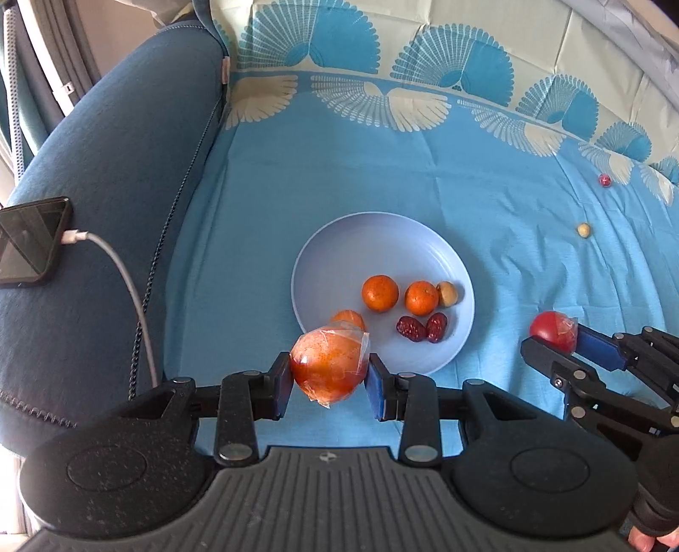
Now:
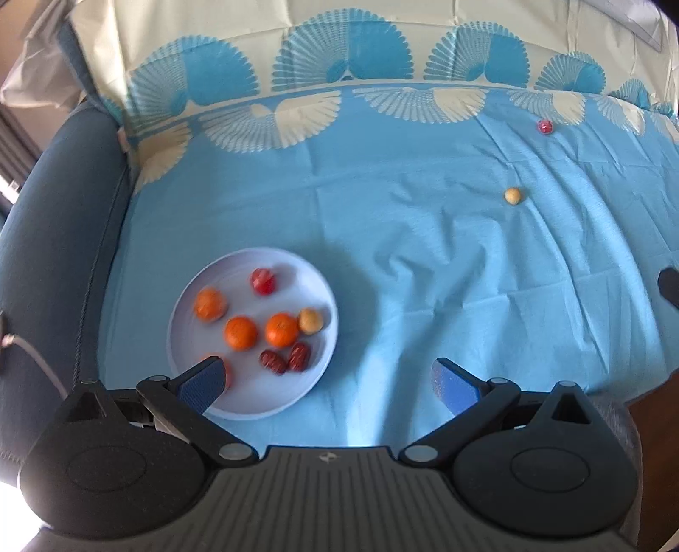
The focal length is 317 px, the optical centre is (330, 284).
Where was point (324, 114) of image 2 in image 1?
[434, 113]
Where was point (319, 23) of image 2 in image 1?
[451, 31]
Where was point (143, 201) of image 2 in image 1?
[241, 137]
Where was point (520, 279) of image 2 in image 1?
[590, 297]
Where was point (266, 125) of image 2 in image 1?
[380, 105]
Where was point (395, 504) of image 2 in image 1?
on the gripper
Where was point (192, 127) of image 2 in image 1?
[300, 83]
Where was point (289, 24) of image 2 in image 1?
[426, 22]
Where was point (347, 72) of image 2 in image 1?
[458, 83]
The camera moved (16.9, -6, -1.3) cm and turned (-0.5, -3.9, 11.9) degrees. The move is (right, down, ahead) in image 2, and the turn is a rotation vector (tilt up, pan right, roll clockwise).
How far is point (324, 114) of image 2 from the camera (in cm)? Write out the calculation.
In image 1: (434, 113)
Lens distortion: too large to triangulate
Estimated depth: about 50.2 cm
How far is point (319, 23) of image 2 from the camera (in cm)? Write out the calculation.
In image 1: (451, 31)
Lens distortion: too large to triangulate
Estimated depth: about 41.1 cm
